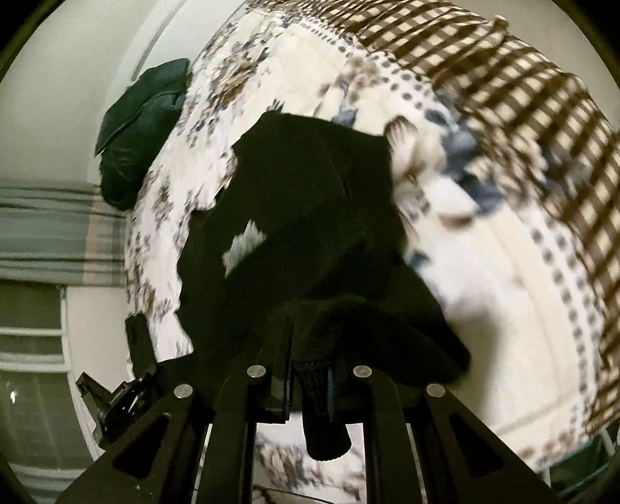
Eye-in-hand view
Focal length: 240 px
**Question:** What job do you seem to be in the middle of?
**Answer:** I seem to be handling a black garment on a bed, perhaps to fold or spread it out.

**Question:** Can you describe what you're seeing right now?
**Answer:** My gripper is over a bed with a floral cover and a checked border, holding part of a black garment that lies bunched up on it, with a dark green cushion-like item, a curtain and a window off to the side.

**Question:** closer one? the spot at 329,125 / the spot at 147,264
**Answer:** the spot at 329,125

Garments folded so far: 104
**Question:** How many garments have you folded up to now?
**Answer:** 104 garments

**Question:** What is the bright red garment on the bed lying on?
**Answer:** The garment is black, not red, and it lies on a floral bed cover.

